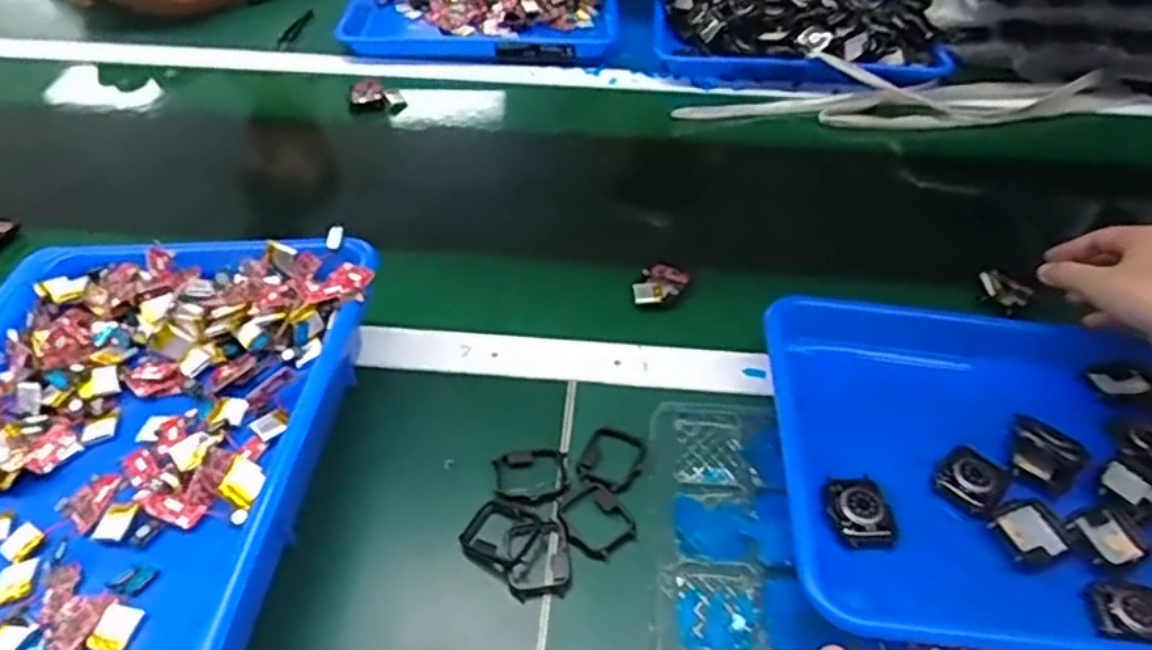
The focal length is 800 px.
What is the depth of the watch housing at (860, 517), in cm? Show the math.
Opposite edges: (825, 513), (892, 513)
Actual size ≈ 3.8 cm
Size in pixels = 892 - 825 = 67 px
Depth = focal length * actual size / size in pixels = 800 * 3.8 / 67 = 45.4 cm
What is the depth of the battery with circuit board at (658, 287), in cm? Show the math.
Opposite edges: (632, 284), (689, 284)
Actual size ≈ 4.5 cm
Size in pixels = 689 - 632 = 57 px
Depth = focal length * actual size / size in pixels = 800 * 4.5 / 57 = 63.2 cm
